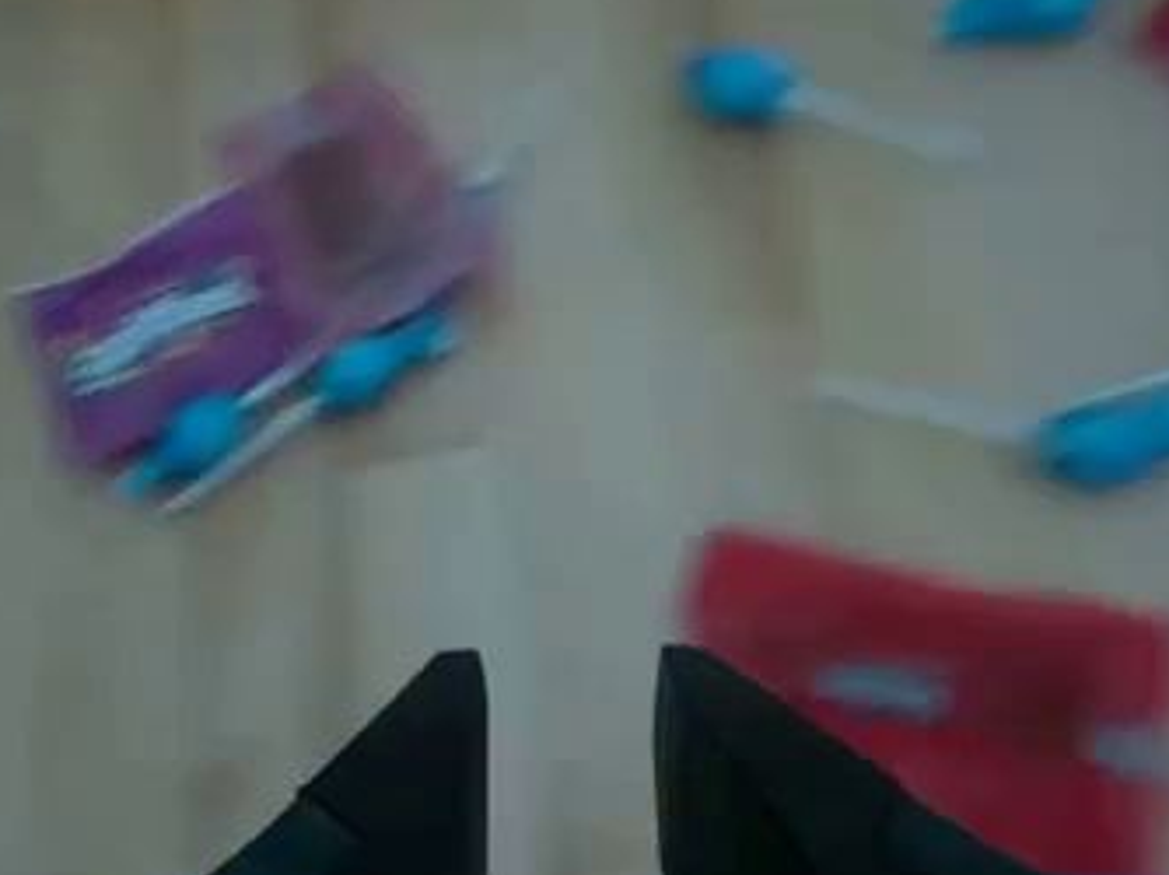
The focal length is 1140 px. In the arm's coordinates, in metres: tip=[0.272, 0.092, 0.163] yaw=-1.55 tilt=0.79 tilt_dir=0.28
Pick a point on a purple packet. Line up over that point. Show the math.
Purple packet: pixel (162, 330)
Going straight down, the gripper lands at: (671, 861)
Gap right in the image ≈ -0.139 m
Gap up in the image ≈ 0.156 m
Image right, in the arm's axes = (cos(yaw), sin(yaw)) = (cos(-1.55), sin(-1.55)) = (0.021, -1.000)
Image up, in the arm's axes = (-sin(yaw), cos(yaw)) = (1.000, 0.021)
Move = gap right × image right + gap up × image up = -0.139 × (0.021, -1.000) + 0.156 × (1.000, 0.021) = (0.153, 0.142) m
Target = tip + move = (0.272, 0.092) + (0.153, 0.142) = (0.425, 0.234) m
Length of the move = √(0.153² + 0.142²) = 0.209 m
Lined up to begin with (within 0.02 m)? 0.209 ≥ 0.02, so no
